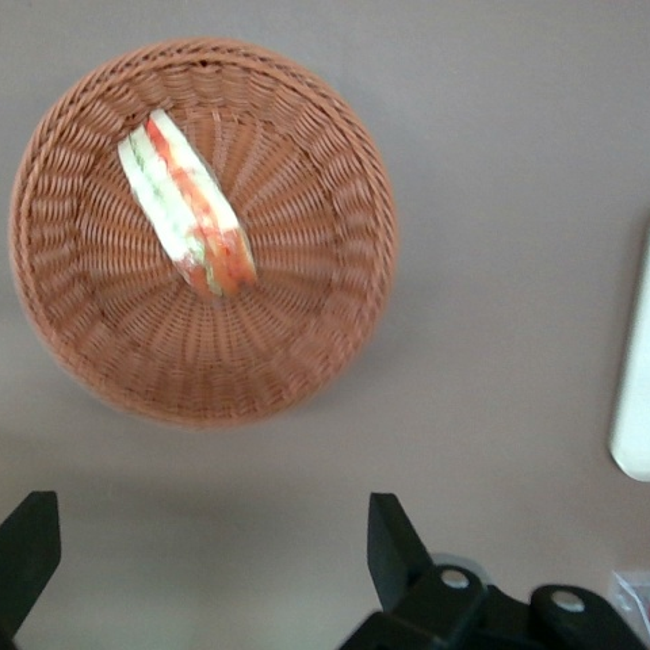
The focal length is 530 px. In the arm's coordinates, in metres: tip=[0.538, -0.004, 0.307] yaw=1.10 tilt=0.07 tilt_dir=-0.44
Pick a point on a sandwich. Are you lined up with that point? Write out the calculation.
Sandwich: pixel (188, 205)
Going straight down, the gripper lands at: (239, 310)
Offset right in the picture ≈ -0.030 m
Offset up in the picture ≈ 0.089 m
Picture right, in the arm's axes = (cos(yaw), sin(yaw)) = (cos(1.10), sin(1.10)) = (0.454, 0.891)
Picture up, in the arm's axes = (-sin(yaw), cos(yaw)) = (-0.891, 0.454)
Move = offset right × picture right + offset up × picture up = -0.030 × (0.454, 0.891) + 0.089 × (-0.891, 0.454) = (-0.093, 0.014) m
New position = tip + move = (0.538, -0.004) + (-0.093, 0.014) = (0.445, 0.010) m
Distance to move = √((-0.093)² + 0.014²) = 0.094 m
Lined up (within 0.02 m)? 0.094 ≥ 0.02, so no
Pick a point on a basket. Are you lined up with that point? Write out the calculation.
Basket: pixel (77, 345)
Going straight down, the gripper lands at: (239, 310)
Offset right in the picture ≈ -0.132 m
Offset up in the picture ≈ -0.021 m
Picture right, in the arm's axes = (cos(yaw), sin(yaw)) = (cos(1.10), sin(1.10)) = (0.454, 0.891)
Picture up, in the arm's axes = (-sin(yaw), cos(yaw)) = (-0.891, 0.454)
Move = offset right × picture right + offset up × picture up = -0.132 × (0.454, 0.891) + (-0.021) × (-0.891, 0.454) = (-0.041, -0.127) m
New position = tip + move = (0.538, -0.004) + (-0.041, -0.127) = (0.497, -0.131) m
Distance to move = √((-0.041)² + (-0.127)²) = 0.133 m
Lined up (within 0.02 m)? 0.133 ≥ 0.02, so no
